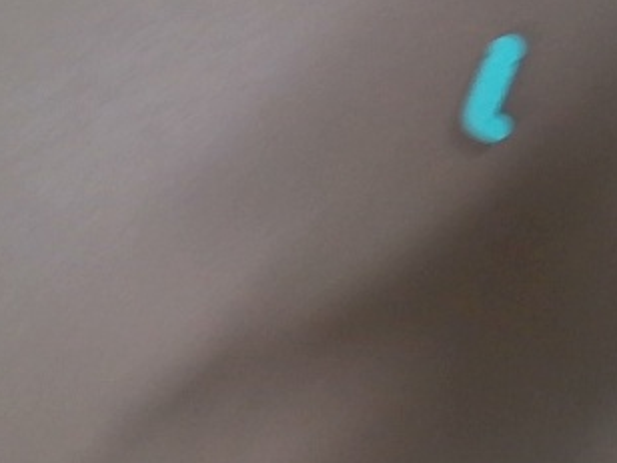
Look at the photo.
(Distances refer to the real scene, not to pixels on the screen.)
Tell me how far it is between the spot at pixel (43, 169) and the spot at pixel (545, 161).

My estimate is 165mm.

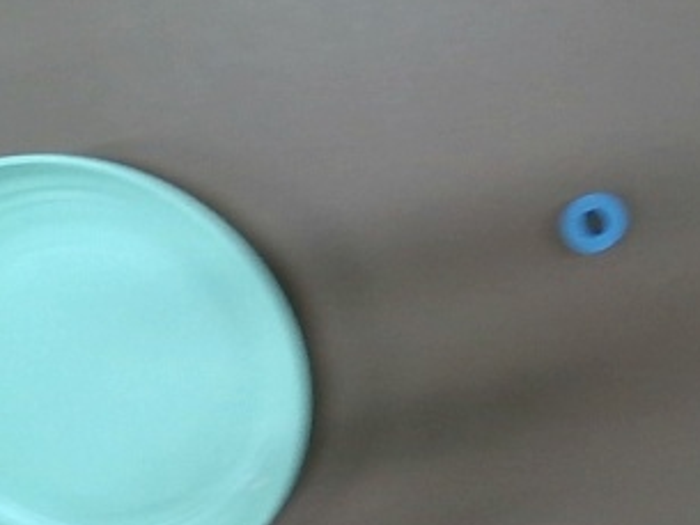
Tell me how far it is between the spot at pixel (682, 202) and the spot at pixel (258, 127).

My estimate is 180mm.

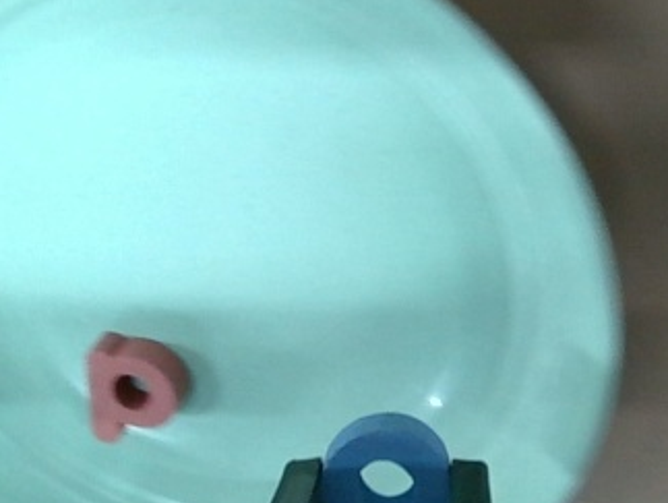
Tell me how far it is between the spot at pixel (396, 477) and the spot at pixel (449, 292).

My estimate is 50mm.

